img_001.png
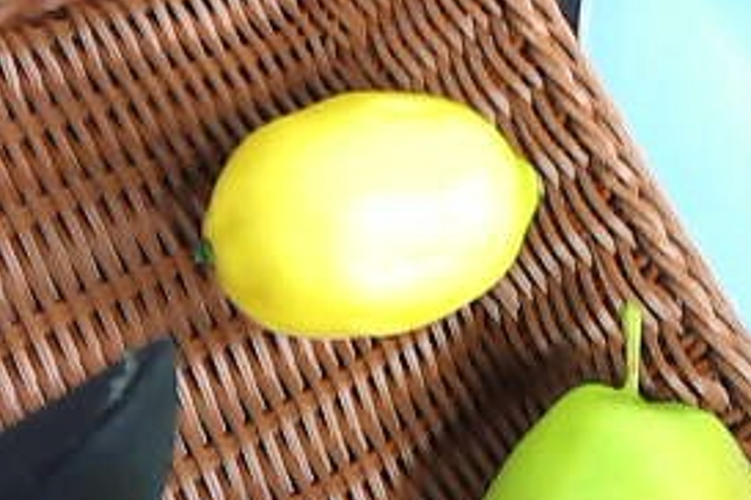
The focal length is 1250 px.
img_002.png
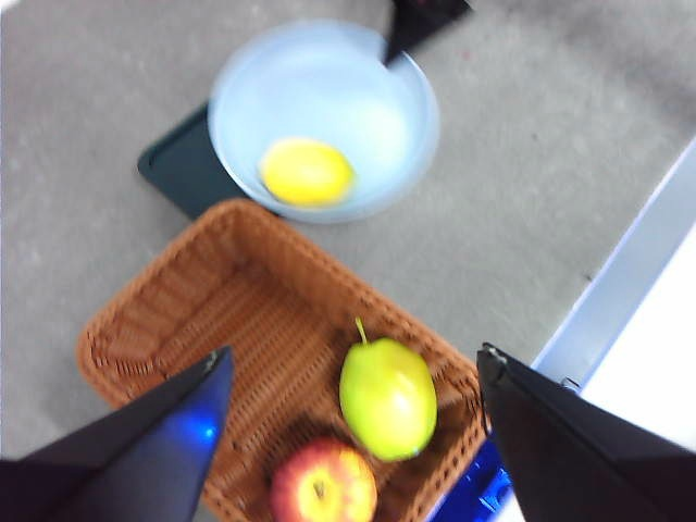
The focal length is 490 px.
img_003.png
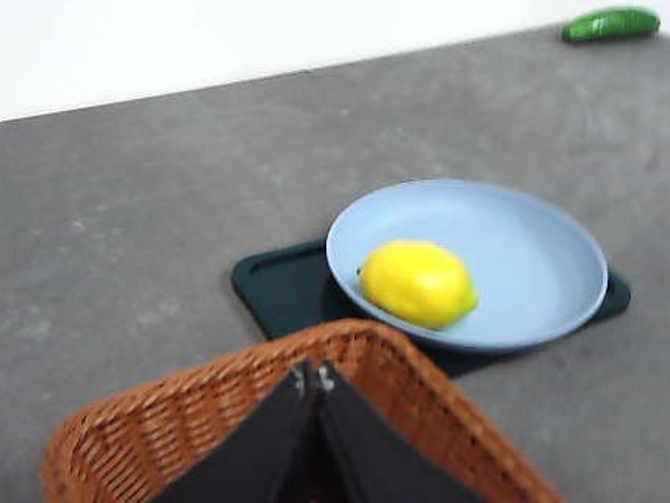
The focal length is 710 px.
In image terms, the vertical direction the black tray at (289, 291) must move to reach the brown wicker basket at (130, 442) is down.
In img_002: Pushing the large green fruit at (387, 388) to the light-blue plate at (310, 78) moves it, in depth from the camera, farther
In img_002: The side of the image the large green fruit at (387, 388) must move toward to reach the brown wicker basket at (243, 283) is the left.
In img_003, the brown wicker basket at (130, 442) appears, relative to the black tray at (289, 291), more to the left.
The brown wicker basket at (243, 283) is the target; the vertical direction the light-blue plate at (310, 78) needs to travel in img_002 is down.
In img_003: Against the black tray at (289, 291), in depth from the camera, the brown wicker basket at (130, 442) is closer.
